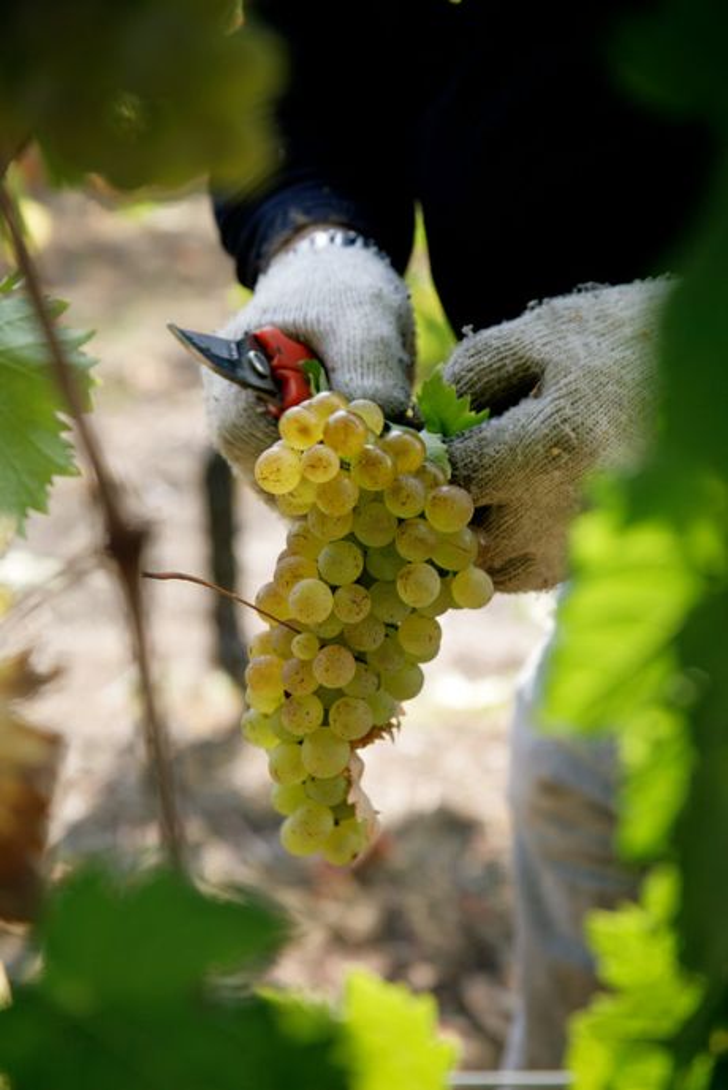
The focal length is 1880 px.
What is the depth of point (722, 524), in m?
0.475
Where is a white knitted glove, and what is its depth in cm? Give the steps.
Location: (553, 420)
Edges: (489, 571), (606, 290)
Size in the image = √((606 − 489)² + (571 − 290)²) = 304 px
Physical size ≈ 14.2 cm
Depth = focal length × physical size / size in the image = 1880 × 14.2 / 304 = 87.8 cm
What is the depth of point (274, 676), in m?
0.726
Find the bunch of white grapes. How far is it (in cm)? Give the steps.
Location: (347, 609)
Edges: (314, 851), (375, 405)
Size in the image = √((375 − 314)² + (851 − 405)²) = 450 px
Physical size ≈ 17.5 cm
Depth = focal length × physical size / size in the image = 1880 × 17.5 / 450 = 73.1 cm
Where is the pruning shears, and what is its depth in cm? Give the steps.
Location: (255, 363)
Edges: (168, 328), (310, 386)
Size in the image = √((310 − 168)² + (386 − 328)²) = 153 px
Physical size ≈ 7.1 cm
Depth = focal length × physical size / size in the image = 1880 × 7.1 / 153 = 87.2 cm
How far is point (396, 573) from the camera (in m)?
0.734
